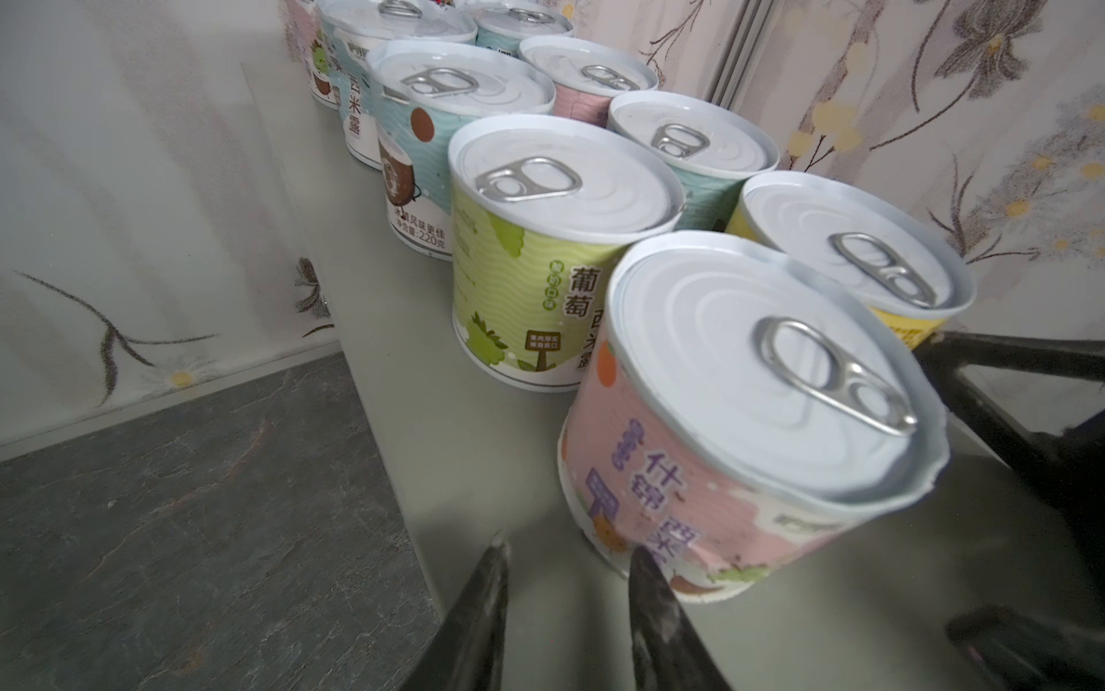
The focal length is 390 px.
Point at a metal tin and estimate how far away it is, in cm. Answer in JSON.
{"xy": [561, 193], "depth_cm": 11.2}
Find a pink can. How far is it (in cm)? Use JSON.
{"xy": [593, 73], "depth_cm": 19.6}
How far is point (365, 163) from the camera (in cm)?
21.3
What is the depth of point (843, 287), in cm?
10.1
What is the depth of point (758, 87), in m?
0.672
